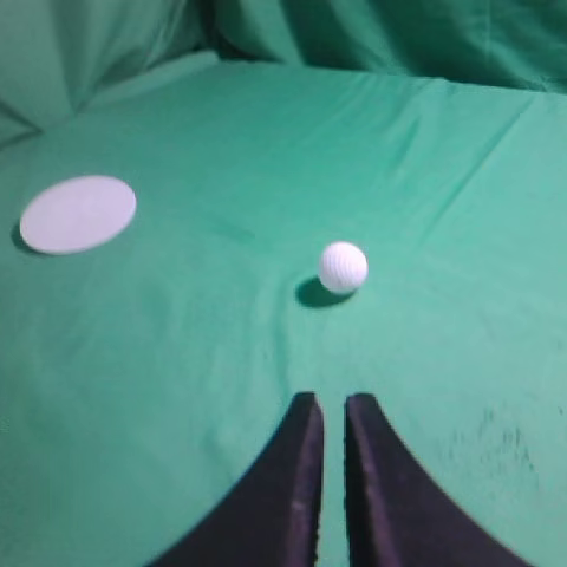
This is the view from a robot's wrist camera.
the move from the white round plate near (79, 213) to the white dimpled ball near (343, 274) in camera left/right, up/down, forward/back? Use cm. A rough figure will do.
Answer: 28 centimetres right; 6 centimetres down; 18 centimetres back
In terms of width, is the white dimpled ball larger than 2.1 centimetres? True or false?
Answer: true
